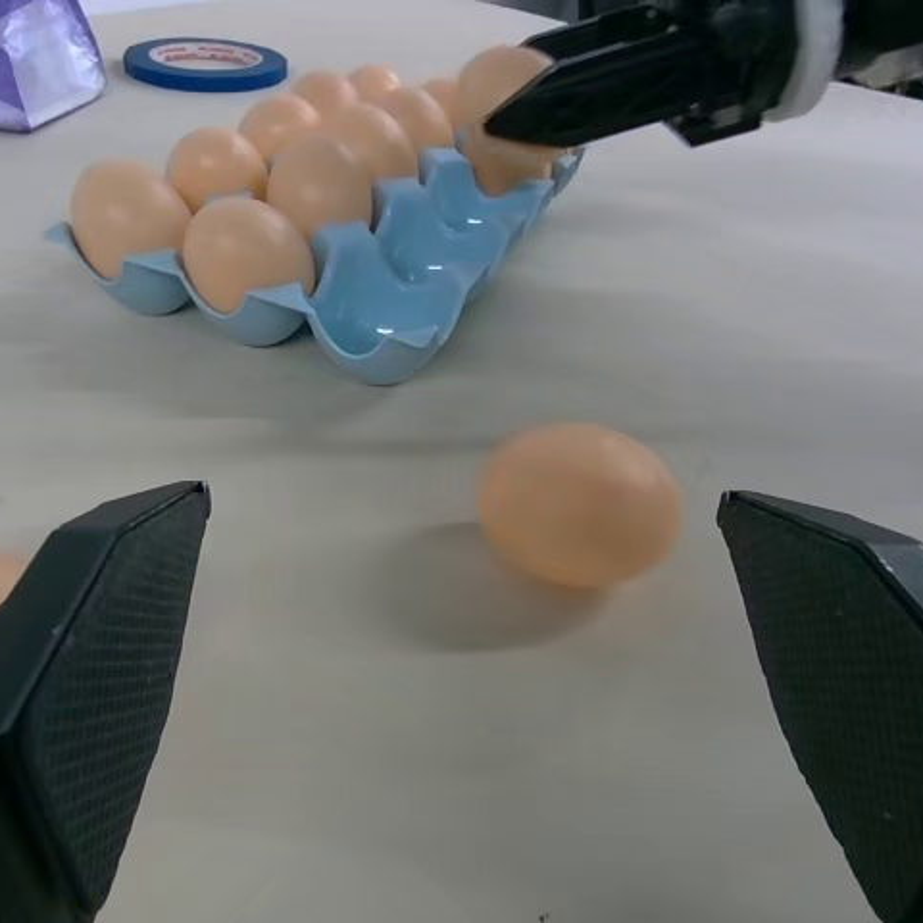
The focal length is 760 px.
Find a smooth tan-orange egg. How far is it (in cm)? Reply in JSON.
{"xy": [245, 249], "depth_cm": 22.7}
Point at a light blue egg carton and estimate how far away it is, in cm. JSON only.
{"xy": [399, 283], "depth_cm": 24.8}
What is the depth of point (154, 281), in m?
0.249
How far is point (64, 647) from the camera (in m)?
0.063
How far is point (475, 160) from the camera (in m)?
0.310
